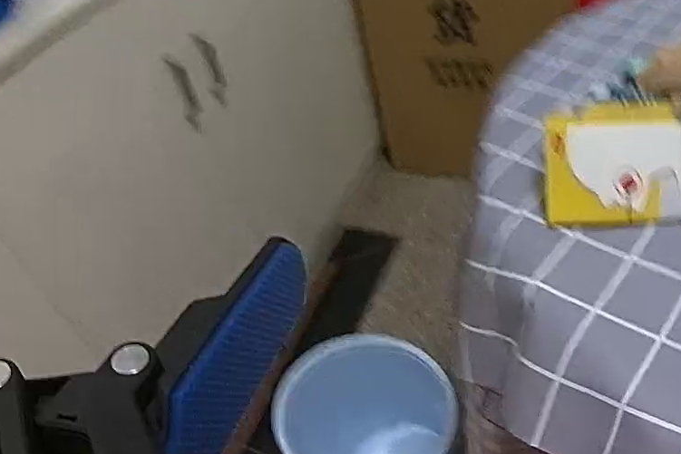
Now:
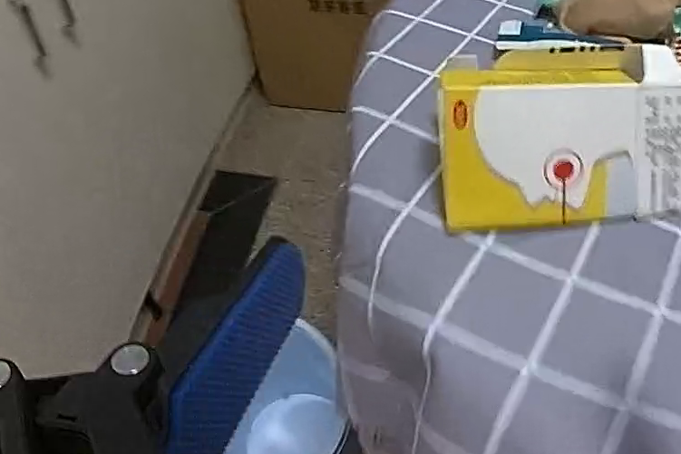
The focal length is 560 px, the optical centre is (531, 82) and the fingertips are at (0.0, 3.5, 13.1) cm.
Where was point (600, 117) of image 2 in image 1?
[654, 148]
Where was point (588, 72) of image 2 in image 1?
[647, 116]
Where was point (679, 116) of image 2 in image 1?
out of view
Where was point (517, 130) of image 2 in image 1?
[596, 155]
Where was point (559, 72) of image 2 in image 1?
[627, 116]
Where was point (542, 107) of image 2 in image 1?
[614, 140]
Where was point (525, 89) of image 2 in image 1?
[601, 127]
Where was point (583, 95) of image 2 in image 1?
[643, 132]
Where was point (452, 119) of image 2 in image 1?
[552, 146]
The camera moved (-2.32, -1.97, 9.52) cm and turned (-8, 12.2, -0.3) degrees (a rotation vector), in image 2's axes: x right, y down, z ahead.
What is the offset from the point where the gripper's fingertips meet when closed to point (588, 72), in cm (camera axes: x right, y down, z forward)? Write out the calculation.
Same point in image 1: (647, 116)
Lens distortion: small
Corrected for the turn = (647, 116) rotated by (8, -12.2, 0.3) degrees = (526, 38)
Shift in x = 526 - 588 = -62 px
Pixels from centre = 526 - 531 = -5 px
Depth = (focal length * move right - pixels from centre * move ahead) / shift = (560 * (-2.32) - (-5) * 9.52) / (-62) = (-1299.2 - (-47.6)) / (-62) = -1251.6 / (-62) = 20.2 cm
Right of the camera = (x - centre x) * depth / focal length = (588 - 531) * 20.2 / 560 = 2.1 cm
Down from the camera = (y - centre y) * depth / focal length = (72 - 82) * 20.2 / 560 = -0.4 cm
From the fingertips = (right, down, depth) - fingertips = (2.1, -0.4, 20.2) - (0.0, 3.5, 13.1) = (2.1, -3.9, 7.1) cm
Would the fingertips close on that exact spot? no
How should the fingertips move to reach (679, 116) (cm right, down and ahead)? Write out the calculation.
Same point in image 1: out of view, so can't triangulate
Estimated depth ~ 20.9 cm
Right of the camera ~ 5.7 cm
Down from the camera ~ 1.3 cm
From the fingertips = (right, down, depth) - fingertips = (5.7, 1.3, 20.9) - (0.0, 3.5, 13.1) = (5.7, -2.2, 7.8) cm
Would the fingertips close on that exact spot? no
